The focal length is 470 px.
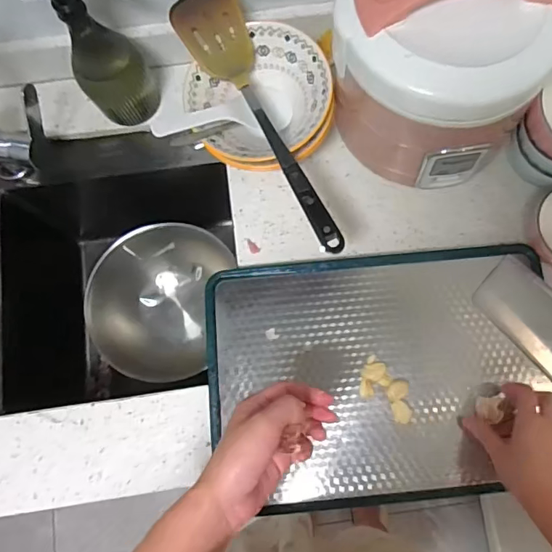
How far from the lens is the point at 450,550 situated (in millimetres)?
1289

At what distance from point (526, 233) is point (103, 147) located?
1.953ft

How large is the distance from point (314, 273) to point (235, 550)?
1.304 ft

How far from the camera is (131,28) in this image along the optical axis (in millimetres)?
655

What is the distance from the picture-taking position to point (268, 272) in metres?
0.604

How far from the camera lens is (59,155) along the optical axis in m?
0.734

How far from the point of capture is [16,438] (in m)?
0.599

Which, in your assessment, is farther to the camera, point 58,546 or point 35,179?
point 58,546

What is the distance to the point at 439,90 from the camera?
1.440 feet

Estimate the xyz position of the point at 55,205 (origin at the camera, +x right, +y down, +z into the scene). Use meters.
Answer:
(-0.354, -0.113, 0.820)

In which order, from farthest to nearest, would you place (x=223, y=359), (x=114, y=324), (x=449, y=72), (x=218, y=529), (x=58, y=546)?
(x=58, y=546) → (x=114, y=324) → (x=223, y=359) → (x=449, y=72) → (x=218, y=529)

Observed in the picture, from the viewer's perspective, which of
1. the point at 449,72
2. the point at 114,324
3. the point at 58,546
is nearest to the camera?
the point at 449,72

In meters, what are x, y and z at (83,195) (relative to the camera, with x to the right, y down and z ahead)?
(-0.339, -0.141, 0.896)

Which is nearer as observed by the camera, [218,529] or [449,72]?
[218,529]

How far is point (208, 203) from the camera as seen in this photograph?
0.992m

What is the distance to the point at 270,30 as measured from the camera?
595 millimetres

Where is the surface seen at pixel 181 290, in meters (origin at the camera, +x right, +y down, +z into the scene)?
(-0.153, 0.025, 0.799)

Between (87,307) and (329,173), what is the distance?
16.49 inches

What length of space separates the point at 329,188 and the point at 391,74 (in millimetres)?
223

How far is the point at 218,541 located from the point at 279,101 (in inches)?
19.87

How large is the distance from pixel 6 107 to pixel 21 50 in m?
0.093

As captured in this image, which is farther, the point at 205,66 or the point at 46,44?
the point at 46,44

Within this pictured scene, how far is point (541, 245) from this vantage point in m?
0.544
